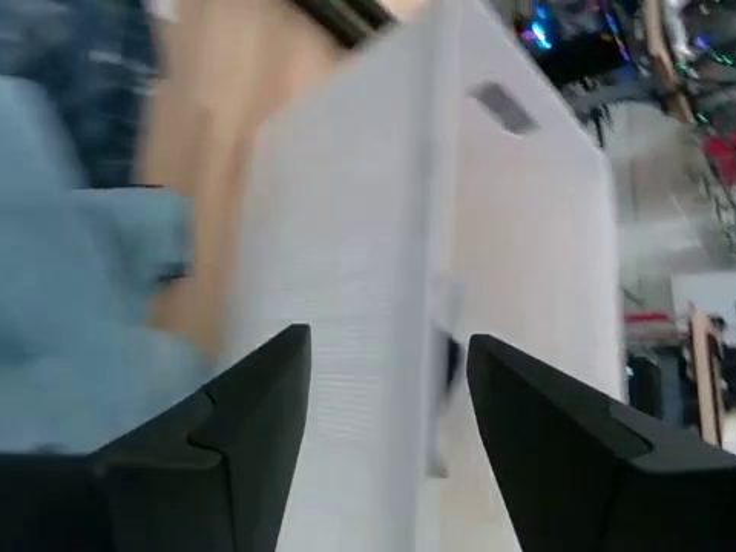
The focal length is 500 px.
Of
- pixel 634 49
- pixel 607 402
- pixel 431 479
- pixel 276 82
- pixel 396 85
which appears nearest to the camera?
pixel 607 402

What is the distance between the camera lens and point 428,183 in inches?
10.31

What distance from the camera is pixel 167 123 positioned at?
38.1 cm

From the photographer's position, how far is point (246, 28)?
1.485ft

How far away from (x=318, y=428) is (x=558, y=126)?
335mm

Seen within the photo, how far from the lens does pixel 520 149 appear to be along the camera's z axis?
0.473 meters

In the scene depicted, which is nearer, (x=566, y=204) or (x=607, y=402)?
(x=607, y=402)

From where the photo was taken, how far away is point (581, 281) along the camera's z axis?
1.604 feet

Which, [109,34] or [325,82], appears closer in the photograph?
[109,34]

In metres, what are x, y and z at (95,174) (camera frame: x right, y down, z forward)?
(-0.160, -0.060, 0.281)

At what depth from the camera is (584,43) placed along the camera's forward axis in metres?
2.701

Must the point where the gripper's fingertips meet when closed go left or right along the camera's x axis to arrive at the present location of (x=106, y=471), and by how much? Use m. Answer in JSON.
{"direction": "left", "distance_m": 0.022}

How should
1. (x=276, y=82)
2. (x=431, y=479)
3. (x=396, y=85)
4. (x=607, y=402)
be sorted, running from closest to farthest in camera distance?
(x=607, y=402), (x=431, y=479), (x=396, y=85), (x=276, y=82)

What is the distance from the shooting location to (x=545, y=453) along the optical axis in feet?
0.246

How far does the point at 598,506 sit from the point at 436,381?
170 mm

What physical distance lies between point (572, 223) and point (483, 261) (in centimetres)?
10.0

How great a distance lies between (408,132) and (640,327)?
2.921 metres

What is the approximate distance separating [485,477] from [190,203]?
38.2 cm

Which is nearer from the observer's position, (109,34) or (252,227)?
(109,34)

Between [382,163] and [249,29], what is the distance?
10.23 inches

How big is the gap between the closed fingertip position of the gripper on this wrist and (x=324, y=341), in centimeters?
18.7

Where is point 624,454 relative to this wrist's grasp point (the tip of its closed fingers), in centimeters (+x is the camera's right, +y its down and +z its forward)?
(2.6, 0.2, -5.0)

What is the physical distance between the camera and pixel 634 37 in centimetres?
266.4

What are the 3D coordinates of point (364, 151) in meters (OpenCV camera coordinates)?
(-0.003, -0.078, 0.308)

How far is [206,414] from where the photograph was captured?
2.58 inches

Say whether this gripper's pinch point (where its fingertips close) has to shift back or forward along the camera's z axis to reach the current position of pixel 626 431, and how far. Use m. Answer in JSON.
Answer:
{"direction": "back", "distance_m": 0.045}

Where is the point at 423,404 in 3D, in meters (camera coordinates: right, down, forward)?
(0.026, 0.059, 0.231)
